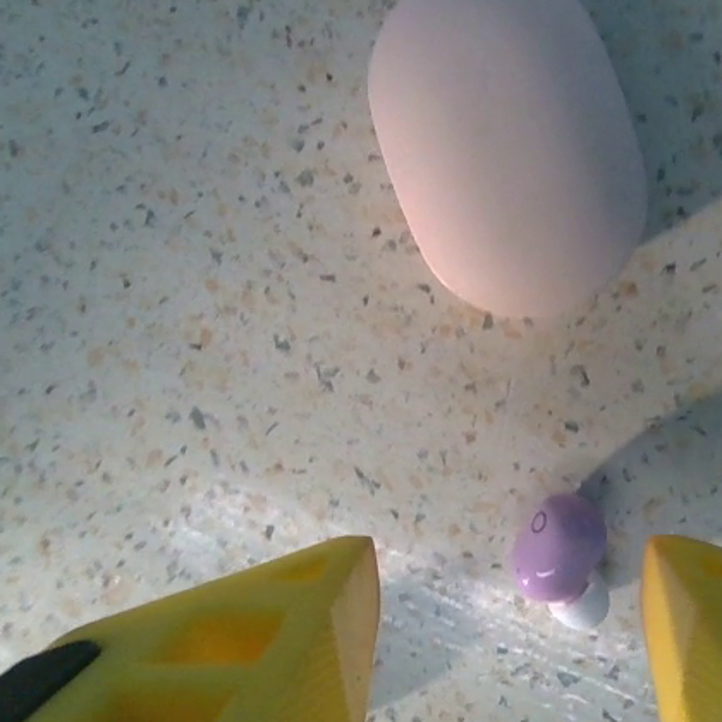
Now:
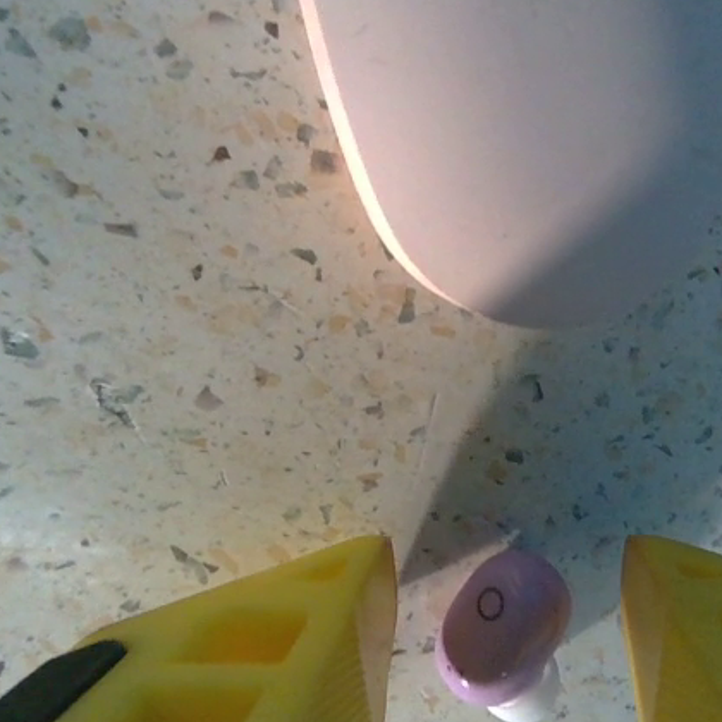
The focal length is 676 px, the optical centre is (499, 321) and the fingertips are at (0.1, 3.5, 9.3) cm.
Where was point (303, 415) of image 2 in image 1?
[427, 388]
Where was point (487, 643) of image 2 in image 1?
[536, 550]
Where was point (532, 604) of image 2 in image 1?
[570, 528]
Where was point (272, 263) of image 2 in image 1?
[405, 293]
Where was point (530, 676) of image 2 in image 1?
[570, 586]
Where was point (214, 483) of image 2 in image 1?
[377, 430]
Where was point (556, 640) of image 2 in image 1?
[592, 563]
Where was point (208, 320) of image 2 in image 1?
[372, 329]
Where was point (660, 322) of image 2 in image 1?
[682, 327]
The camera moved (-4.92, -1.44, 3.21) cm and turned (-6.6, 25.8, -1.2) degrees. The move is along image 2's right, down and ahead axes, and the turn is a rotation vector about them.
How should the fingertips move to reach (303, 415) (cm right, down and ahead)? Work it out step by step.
Match in image 1: (427, 388)
Lens distortion: small
Without the rotation = (427, 388) rotated by (6.6, -25.8, 1.2) degrees = (79, 308)
Parallax in x = 79 - 303 = -224 px
Pixels from centre = 79 - 499 = -420 px
Depth = (focal length × move right - pixels from centre × move ahead) / parallax = (676 × (-4.92) - (-420) × 3.21) / (-224) = (-3325.92 - (-1348.2)) / (-224) = -1977.72 / (-224) = 8.8 cm
Right of the camera = (x - centre x) × depth / focal length = (303 - 499) × 8.8 / 676 = -2.6 cm
Down from the camera = (y - centre y) × depth / focal length = (415 - 321) × 8.8 / 676 = 1.2 cm
From the fingertips = (right, down, depth) - fingertips = (-2.6, 1.2, 8.8) - (0.1, 3.5, 9.3) = (-2.7, -2.3, -0.5) cm
Between the fingers? no
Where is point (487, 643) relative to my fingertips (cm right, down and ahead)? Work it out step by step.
Match in image 1: (536, 550)
Lens distortion: small
Without the rotation = (536, 550) rotated by (6.6, -25.8, 1.2) degrees = (216, 477)
Parallax in x = 216 - 487 = -271 px
Pixels from centre = 216 - 499 = -283 px
Depth = (focal length × move right - pixels from centre × move ahead) / parallax = (676 × (-4.92) - (-283) × 3.21) / (-271) = (-3325.92 - (-908.43)) / (-271) = -2417.49 / (-271) = 8.9 cm
Right of the camera = (x - centre x) × depth / focal length = (487 - 499) × 8.9 / 676 = -0.2 cm
Down from the camera = (y - centre y) × depth / focal length = (643 - 321) × 8.9 / 676 = 4.2 cm
From the fingertips = (right, down, depth) - fingertips = (-0.2, 4.2, 8.9) - (0.1, 3.5, 9.3) = (-0.3, 0.7, -0.4) cm
Between the fingers? yes
